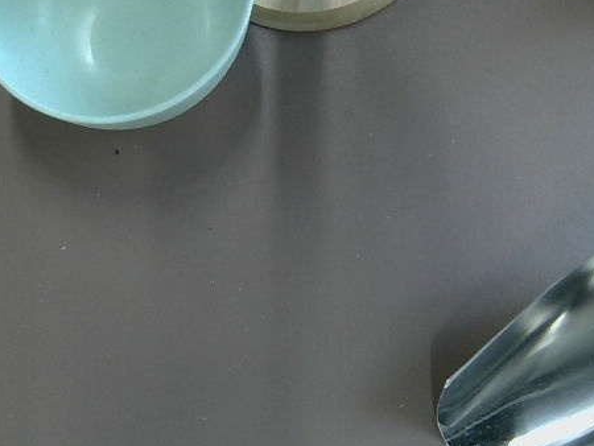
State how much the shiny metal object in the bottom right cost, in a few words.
Can't tell from the photo.
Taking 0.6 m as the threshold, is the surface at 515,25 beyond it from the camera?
No
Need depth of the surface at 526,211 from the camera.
0.319 m
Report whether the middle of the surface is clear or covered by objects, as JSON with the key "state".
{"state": "clear"}
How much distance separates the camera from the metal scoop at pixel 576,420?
0.287 m
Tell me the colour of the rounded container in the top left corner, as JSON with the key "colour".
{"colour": "light teal"}
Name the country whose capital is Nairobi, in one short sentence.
Nairobi is the capital of Kenya.
